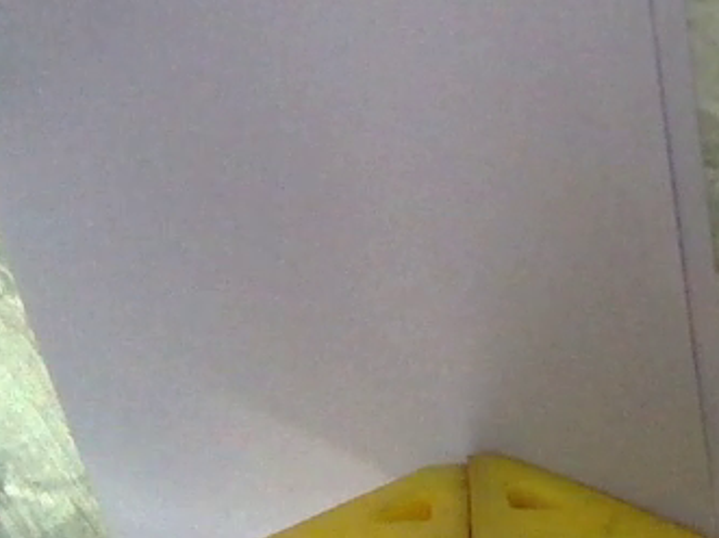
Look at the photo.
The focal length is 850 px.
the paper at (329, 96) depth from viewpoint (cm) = 8.8
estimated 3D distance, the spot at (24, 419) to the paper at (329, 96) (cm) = 21.8
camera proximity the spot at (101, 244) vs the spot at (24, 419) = spot at (101, 244)
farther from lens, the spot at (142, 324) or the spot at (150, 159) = spot at (142, 324)
